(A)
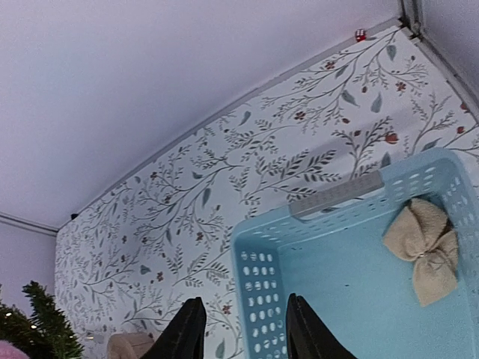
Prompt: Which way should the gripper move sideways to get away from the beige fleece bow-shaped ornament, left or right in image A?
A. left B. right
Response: A.

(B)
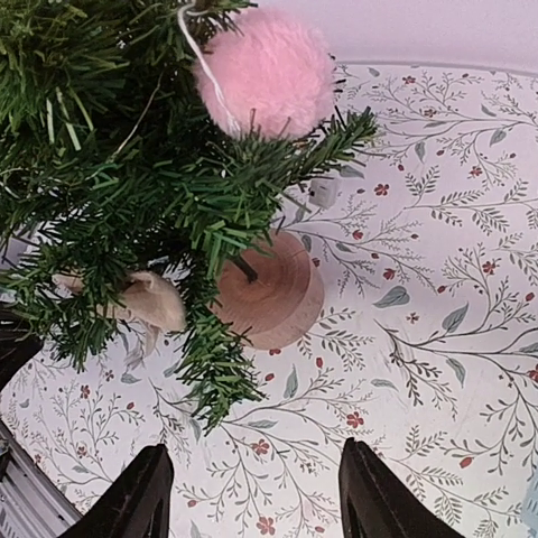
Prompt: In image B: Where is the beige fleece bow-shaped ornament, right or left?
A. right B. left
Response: B.

